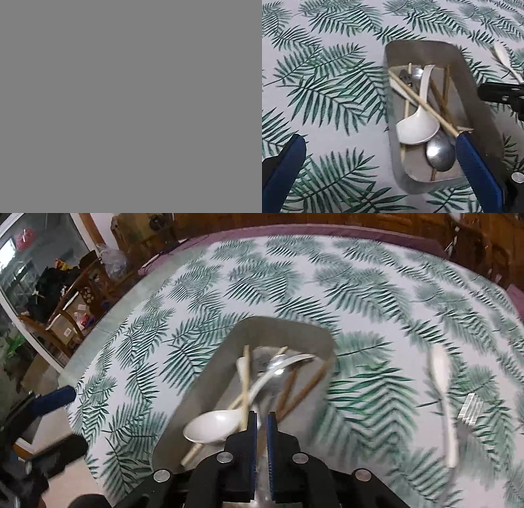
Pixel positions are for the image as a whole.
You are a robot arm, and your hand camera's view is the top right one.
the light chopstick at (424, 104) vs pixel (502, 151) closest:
pixel (502, 151)
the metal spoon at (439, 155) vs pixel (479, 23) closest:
metal spoon at (439, 155)
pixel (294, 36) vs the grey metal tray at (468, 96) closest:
grey metal tray at (468, 96)
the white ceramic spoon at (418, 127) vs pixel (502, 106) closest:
white ceramic spoon at (418, 127)
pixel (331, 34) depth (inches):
15
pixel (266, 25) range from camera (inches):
15
